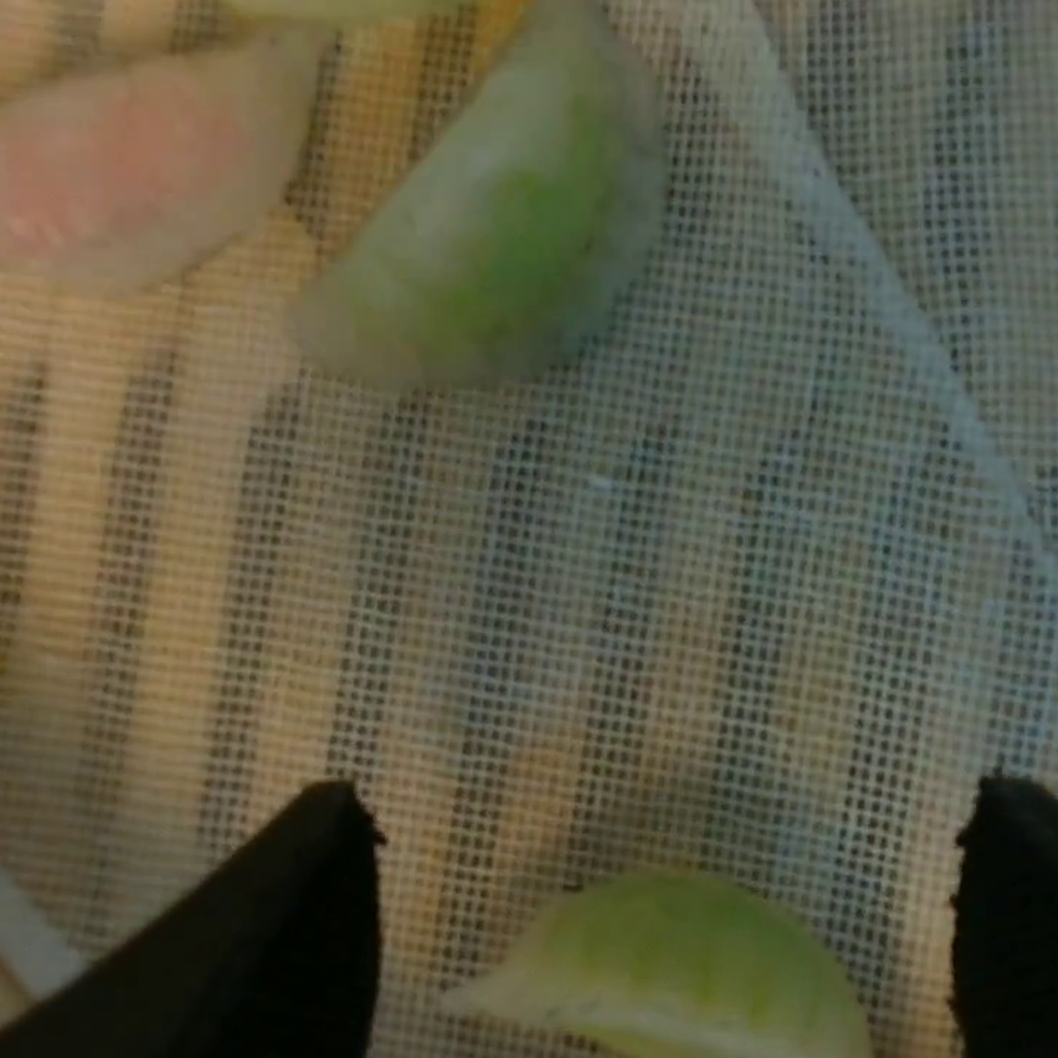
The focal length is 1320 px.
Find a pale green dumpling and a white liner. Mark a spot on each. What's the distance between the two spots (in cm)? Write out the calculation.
Pale green dumpling: pixel (669, 970), depth ≈ 12.7 cm
White liner: pixel (1013, 366), depth ≈ 13.0 cm
Difference across the image ≈ 6.7 cm
Depth difference = 13.0 - 12.7 = 0.3 cm
Total distance = √(difference across the image² + depth difference²) = √(6.7² + 0.3²) = 6.7 cm
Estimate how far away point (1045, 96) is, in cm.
13.1
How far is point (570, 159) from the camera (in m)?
0.13
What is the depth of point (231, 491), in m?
0.14
